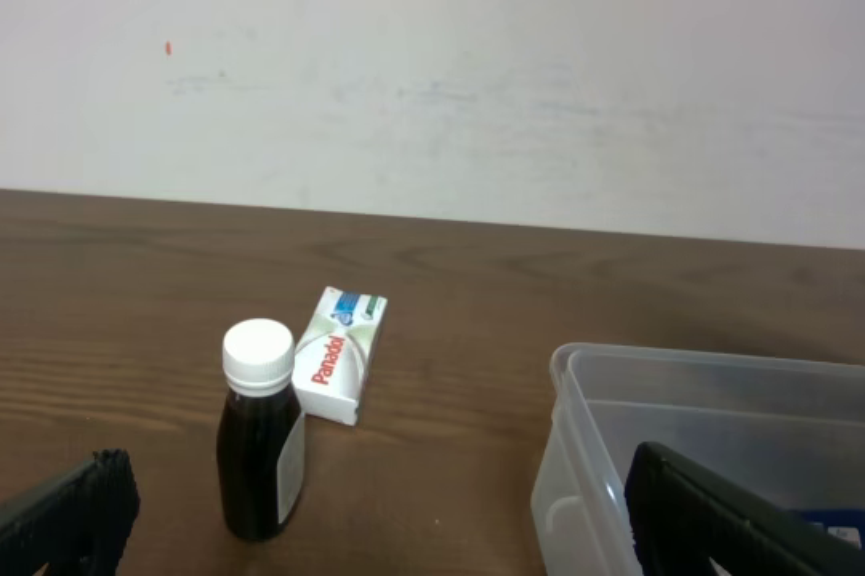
Q1. How much does the wrist need to advance for the fingertips to be even with the container near <769, 418>, in meters? Round it. Digits only.
A1. 0.14

Q2. The container near <769, 418> is on the left or the right of the end effector?
A2. right

Q3. is the gripper right of the white cap near <260, 338>
A3. Yes

Q4. So how far away from us is the small box near <341, 333> in this picture, in meters? Round it. Digits only.
A4. 0.37

Q5. Must the end effector translate rightward to align with the small box near <341, 333>?
A5. No

